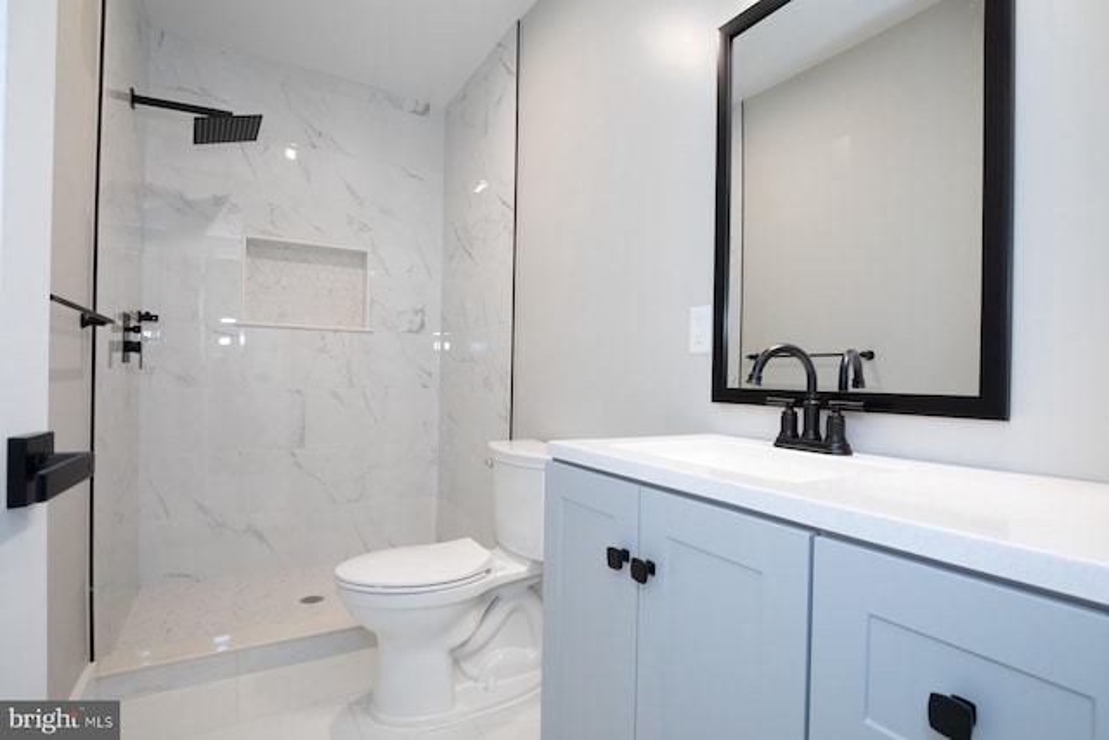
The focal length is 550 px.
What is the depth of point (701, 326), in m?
1.437
